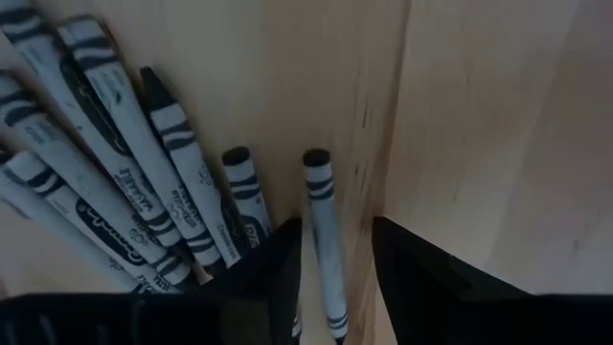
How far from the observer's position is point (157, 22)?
79 millimetres

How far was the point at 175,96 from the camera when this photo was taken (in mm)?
87

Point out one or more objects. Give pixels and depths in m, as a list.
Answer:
- grey crayons [115,172]: 0.089 m

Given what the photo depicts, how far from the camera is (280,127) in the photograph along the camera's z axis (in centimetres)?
9.3

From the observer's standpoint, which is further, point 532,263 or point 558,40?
point 532,263

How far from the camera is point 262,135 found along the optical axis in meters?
0.094

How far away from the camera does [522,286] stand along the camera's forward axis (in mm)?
129

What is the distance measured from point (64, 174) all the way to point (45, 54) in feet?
0.108

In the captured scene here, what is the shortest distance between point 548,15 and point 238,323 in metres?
0.107

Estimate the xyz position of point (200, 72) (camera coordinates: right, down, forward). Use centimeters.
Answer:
(-3.0, -2.8, 8.5)

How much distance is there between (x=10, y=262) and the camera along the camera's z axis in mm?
107

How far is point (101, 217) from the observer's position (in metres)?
0.096

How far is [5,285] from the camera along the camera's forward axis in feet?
0.365

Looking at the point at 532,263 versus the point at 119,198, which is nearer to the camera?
the point at 119,198

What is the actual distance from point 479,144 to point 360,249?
5.4 cm

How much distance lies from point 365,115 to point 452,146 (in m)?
0.031

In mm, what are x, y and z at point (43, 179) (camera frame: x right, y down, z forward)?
(-77, 2, 89)
